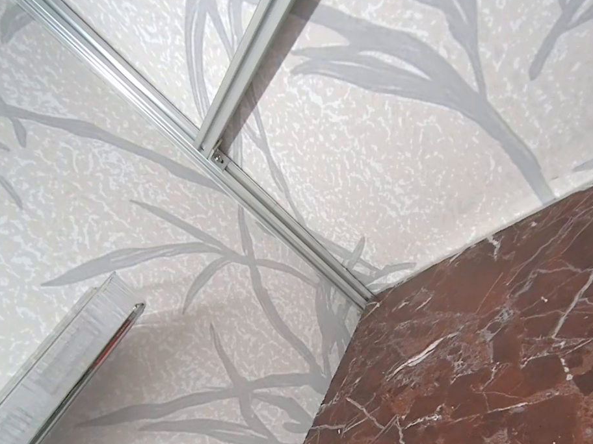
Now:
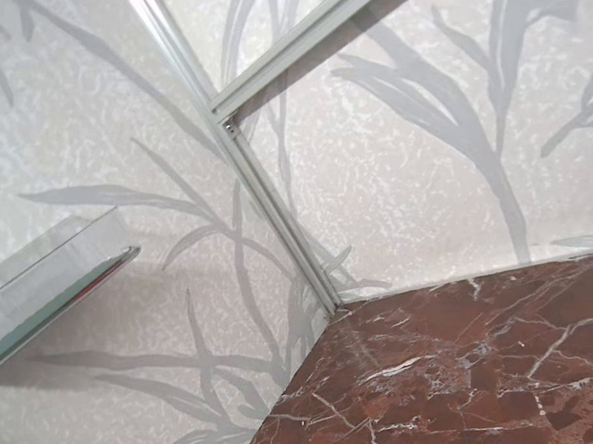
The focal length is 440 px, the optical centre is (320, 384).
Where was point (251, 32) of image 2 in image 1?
[210, 62]
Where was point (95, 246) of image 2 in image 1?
[113, 311]
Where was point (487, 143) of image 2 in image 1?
[468, 86]
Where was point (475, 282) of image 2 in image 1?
[495, 239]
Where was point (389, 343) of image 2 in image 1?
[414, 328]
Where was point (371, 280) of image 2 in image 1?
[394, 264]
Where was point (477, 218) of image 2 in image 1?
[481, 169]
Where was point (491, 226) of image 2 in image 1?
[500, 173]
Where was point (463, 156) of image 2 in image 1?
[445, 108]
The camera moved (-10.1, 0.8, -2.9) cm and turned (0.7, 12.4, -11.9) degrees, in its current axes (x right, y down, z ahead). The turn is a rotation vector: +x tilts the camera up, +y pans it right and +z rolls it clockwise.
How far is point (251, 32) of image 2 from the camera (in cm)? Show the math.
In image 1: (210, 62)
Lens distortion: small, but non-square pixels can throw off triangulation
Depth: about 63.7 cm
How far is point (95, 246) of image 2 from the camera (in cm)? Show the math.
In image 1: (113, 311)
Lens distortion: small, but non-square pixels can throw off triangulation
Depth: about 53.3 cm
